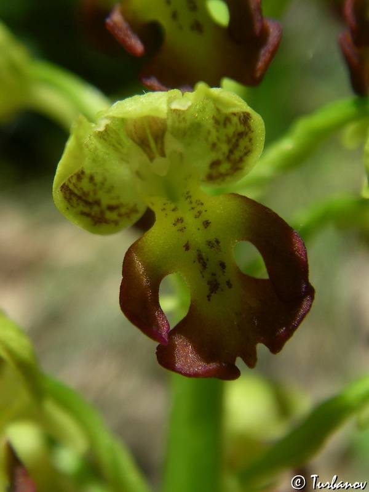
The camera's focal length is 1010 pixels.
the orchid flower @ (189, 223) longest visible dimension: 0.017 m.
